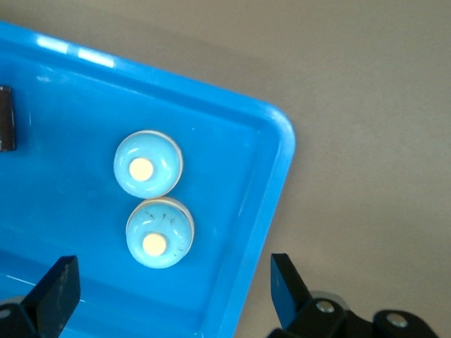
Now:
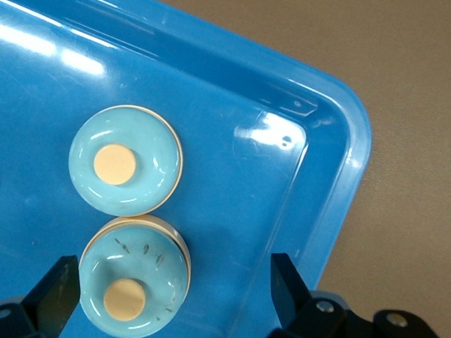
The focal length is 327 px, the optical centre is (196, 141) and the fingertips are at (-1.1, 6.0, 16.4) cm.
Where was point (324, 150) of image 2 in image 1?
[268, 147]
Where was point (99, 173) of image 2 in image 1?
[132, 174]
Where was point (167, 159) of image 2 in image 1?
[171, 163]
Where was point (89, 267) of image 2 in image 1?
[133, 229]
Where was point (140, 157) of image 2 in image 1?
[154, 164]
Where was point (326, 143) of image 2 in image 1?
[269, 142]
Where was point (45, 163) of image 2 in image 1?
[98, 169]
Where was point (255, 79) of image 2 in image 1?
[220, 108]
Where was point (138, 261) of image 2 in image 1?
[160, 222]
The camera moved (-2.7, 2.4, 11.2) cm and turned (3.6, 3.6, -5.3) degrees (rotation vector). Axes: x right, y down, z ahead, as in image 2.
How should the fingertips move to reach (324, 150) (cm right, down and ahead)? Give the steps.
Match in image 1: (268, 147)
Lens distortion: small
Corrected for the turn = (268, 147) rotated by (-3.6, -3.6, 5.3) degrees = (245, 173)
Shift in x = 245 - 324 = -79 px
Pixels from centre = 245 - 196 = 49 px
Depth = (focal length * move right - pixels from centre * move ahead) / shift = (327 * (-2.7) - 49 * 11.2) / (-79) = (-882.9 - 548.8) / (-79) = -1431.7 / (-79) = 18.1 cm
Right of the camera = (x - centre x) * depth / focal length = (324 - 196) * 18.1 / 327 = 7.1 cm
Down from the camera = (y - centre y) * depth / focal length = (150 - 141) * 18.1 / 327 = 0.5 cm
From the fingertips = (right, down, depth) - fingertips = (7.1, 0.5, 18.1) - (-1.1, 6.0, 16.4) = (8.2, -5.5, 1.7) cm
Would closing now pinch that exact spot? no
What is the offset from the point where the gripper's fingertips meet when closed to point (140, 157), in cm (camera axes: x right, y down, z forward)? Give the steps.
Match in image 1: (154, 164)
Lens distortion: small
Corrected for the turn = (154, 164) rotated by (-3.6, -3.6, 5.3) degrees = (130, 180)
Shift in y = 180 - 157 = 23 px
Pixels from centre = 180 - 141 = 39 px
Depth = (focal length * move down - pixels from centre * move ahead) / shift = (327 * 2.4 - 39 * 11.2) / 23 = (784.8 - 436.8) / 23 = 348 / 23 = 15.1 cm
Right of the camera = (x - centre x) * depth / focal length = (140 - 196) * 15.1 / 327 = -2.6 cm
Down from the camera = (y - centre y) * depth / focal length = (157 - 141) * 15.1 / 327 = 0.7 cm
From the fingertips = (right, down, depth) - fingertips = (-2.6, 0.7, 15.1) - (-1.1, 6.0, 16.4) = (-1.5, -5.3, -1.3) cm
Would closing now pinch that exact spot? no
